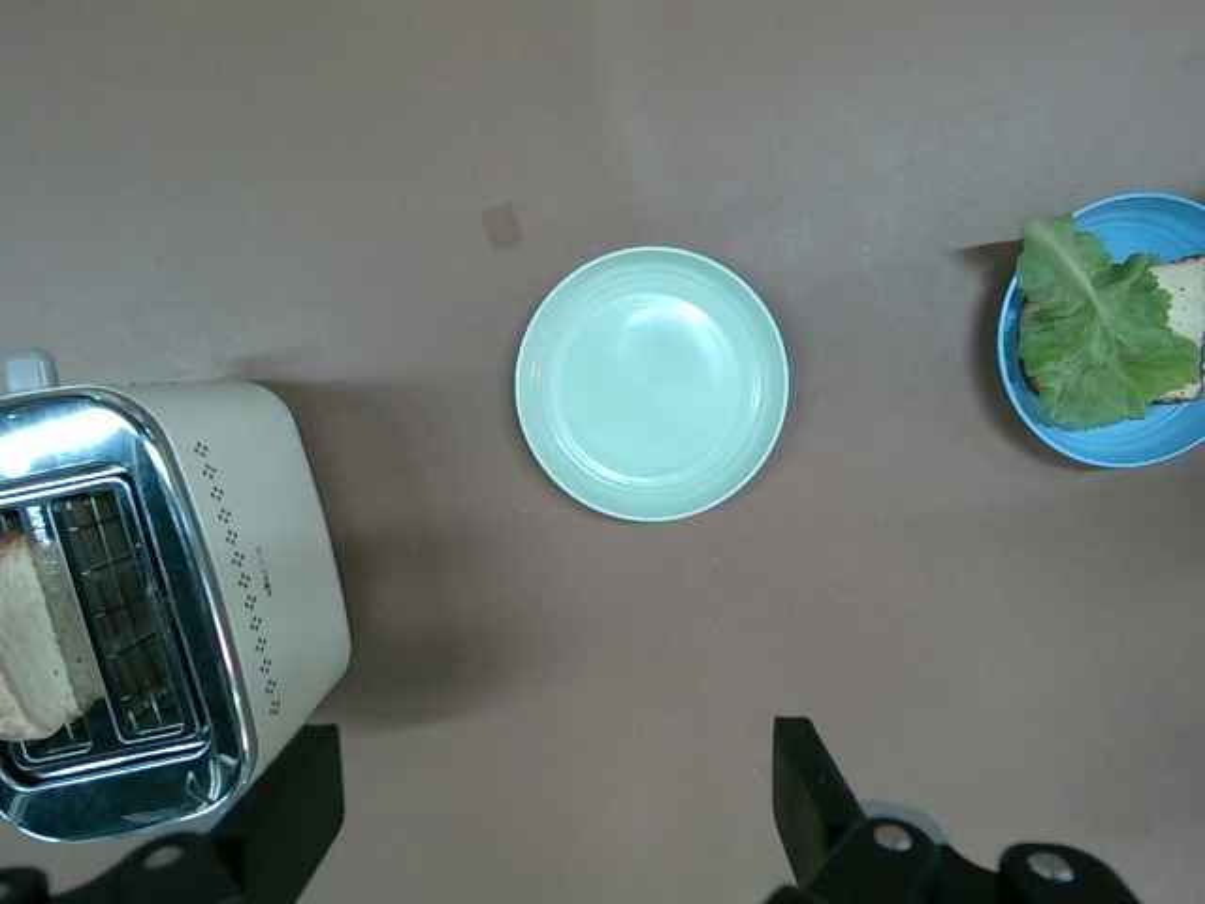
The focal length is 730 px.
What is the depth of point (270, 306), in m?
0.544
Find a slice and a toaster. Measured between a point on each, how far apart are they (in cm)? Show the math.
Slice: at (51, 682), depth ≈ 37.8 cm
Toaster: at (170, 490), depth ≈ 38.0 cm
Difference in the image plane ≈ 11.8 cm
Depth difference = 38.0 - 37.8 = 0.2 cm
Straight-line distance = sqrt(difference in the image plane^2 + depth difference^2) = sqrt(11.8^2 + 0.2^2) = 11.8 cm
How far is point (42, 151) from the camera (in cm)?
52.9
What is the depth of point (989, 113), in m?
0.531
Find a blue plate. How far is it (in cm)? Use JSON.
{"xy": [1156, 225], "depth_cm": 52.8}
